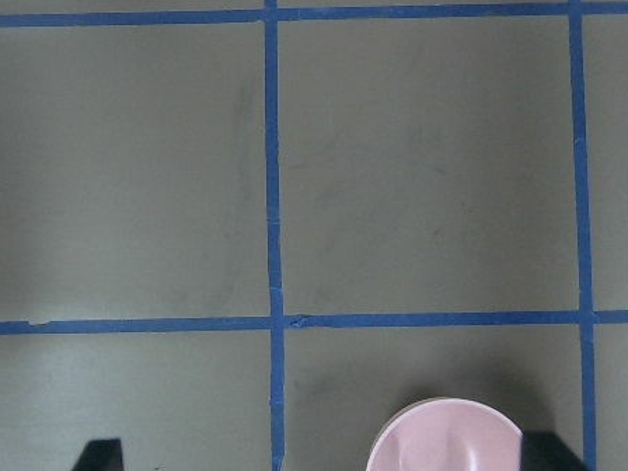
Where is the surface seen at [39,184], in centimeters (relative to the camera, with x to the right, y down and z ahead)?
(-21.0, -3.9, 48.6)

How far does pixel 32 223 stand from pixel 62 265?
0.130 feet

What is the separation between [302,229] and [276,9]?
17.1 centimetres

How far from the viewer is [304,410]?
1.640ft

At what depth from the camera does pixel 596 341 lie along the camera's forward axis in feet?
1.682

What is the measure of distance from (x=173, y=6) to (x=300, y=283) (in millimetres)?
235

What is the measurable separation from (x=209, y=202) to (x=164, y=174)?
4.1cm

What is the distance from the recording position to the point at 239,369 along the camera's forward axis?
1.626ft

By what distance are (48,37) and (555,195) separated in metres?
0.408

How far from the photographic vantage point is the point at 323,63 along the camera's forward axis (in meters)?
0.498

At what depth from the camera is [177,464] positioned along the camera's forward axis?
0.493 metres

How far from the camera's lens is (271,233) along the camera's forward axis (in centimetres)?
49.7

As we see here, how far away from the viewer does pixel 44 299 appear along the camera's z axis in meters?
0.486

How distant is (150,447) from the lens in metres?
0.491

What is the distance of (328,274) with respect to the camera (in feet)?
1.640

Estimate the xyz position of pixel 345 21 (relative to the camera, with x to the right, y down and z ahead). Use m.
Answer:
(0.024, -0.165, 0.499)

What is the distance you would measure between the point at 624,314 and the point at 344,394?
222mm

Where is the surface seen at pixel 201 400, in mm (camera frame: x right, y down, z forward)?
(-86, 125, 494)
